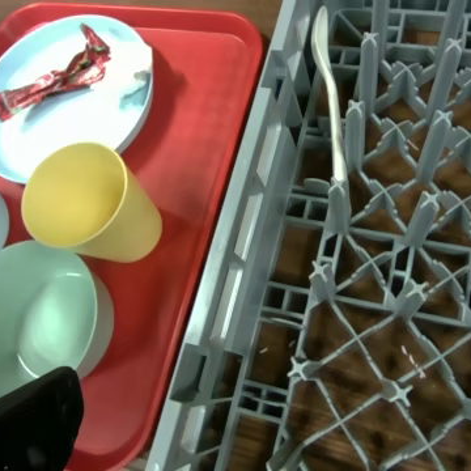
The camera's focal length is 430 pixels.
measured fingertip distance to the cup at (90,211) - 10.9 inches
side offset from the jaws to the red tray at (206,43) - 3.0 inches to the left
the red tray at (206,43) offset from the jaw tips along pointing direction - 14.7 inches
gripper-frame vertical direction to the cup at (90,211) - down
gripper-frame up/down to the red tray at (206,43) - 2.7 inches up
